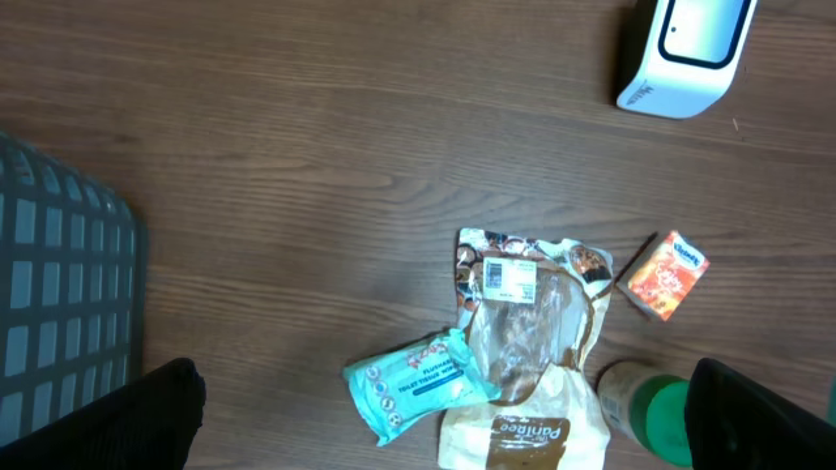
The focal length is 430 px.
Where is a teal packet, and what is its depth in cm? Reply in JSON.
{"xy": [410, 383], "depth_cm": 37.4}
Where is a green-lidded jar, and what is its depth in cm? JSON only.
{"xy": [643, 393], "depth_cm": 34.6}
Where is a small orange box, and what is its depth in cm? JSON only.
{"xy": [660, 278], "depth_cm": 40.1}
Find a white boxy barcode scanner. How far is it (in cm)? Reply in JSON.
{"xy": [689, 31], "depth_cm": 38.2}
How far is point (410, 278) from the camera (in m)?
0.41
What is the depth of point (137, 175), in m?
0.41
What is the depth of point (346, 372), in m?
0.39
